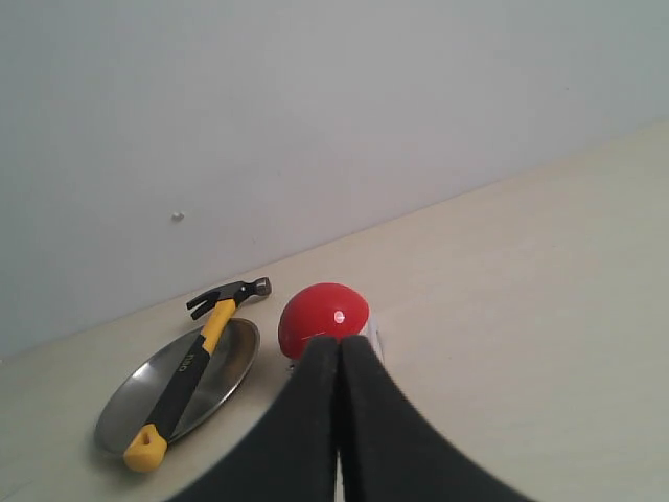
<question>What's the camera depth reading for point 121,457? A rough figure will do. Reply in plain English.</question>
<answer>The camera is separated from point 121,457 by 0.54 m.</answer>
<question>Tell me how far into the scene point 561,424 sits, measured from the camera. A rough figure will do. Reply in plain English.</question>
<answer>The z-distance from the camera to point 561,424 is 0.33 m.</answer>
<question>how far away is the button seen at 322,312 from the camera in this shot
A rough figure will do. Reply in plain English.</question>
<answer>Looking through the camera, the button seen at 322,312 is about 0.46 m away.</answer>
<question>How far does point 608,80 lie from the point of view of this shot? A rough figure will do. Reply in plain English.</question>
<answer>From the lens, point 608,80 is about 0.59 m away.</answer>
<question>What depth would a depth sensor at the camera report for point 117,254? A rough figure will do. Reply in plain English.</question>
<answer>Looking through the camera, point 117,254 is about 0.85 m away.</answer>
